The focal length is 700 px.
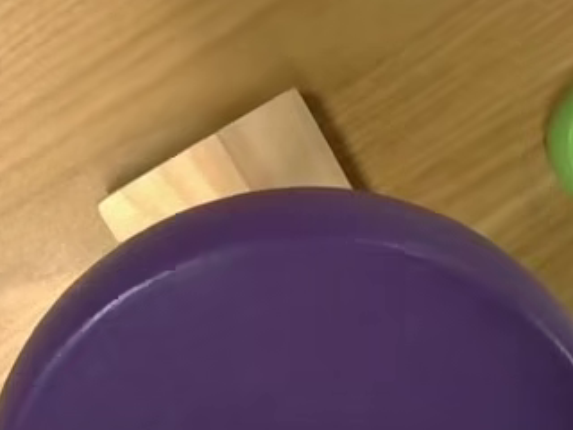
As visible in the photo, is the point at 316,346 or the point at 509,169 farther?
the point at 509,169

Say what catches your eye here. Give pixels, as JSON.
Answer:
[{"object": "purple ring", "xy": [308, 278]}]

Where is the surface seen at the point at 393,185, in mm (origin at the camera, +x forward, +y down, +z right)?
(282, -12, 43)

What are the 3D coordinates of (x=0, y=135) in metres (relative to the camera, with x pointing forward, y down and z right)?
(0.266, -0.030, -0.108)

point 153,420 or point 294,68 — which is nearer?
point 153,420

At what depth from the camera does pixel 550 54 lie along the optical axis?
0.28 m

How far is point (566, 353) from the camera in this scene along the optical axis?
7.1cm

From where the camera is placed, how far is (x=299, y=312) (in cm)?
6.9

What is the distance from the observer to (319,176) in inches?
10.18

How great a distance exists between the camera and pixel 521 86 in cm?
28.1

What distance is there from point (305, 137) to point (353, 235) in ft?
0.62

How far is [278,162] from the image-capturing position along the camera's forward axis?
25.6 centimetres

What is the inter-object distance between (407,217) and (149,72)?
210 millimetres

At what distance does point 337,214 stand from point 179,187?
0.19 meters

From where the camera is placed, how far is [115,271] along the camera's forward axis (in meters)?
0.07

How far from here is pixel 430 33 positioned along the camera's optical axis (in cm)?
27.5

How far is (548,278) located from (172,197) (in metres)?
0.16

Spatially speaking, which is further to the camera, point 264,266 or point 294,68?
point 294,68
